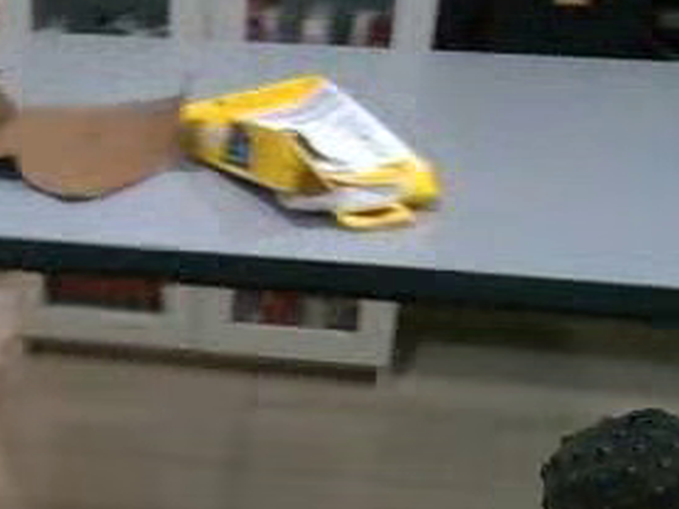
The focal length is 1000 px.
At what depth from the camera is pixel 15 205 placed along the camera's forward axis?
0.557 metres

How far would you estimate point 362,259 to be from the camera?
513 millimetres

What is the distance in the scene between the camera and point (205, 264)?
0.507m

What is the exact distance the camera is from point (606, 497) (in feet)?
0.321

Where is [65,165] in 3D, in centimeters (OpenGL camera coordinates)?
(-17.4, 5.6, -61.9)

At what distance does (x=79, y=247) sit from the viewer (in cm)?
50.9

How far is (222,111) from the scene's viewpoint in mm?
663

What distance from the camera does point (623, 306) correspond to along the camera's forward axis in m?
0.512

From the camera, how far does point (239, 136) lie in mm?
609

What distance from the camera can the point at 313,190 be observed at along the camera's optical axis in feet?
1.816

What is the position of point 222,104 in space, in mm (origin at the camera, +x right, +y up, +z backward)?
(-81, 101, -685)
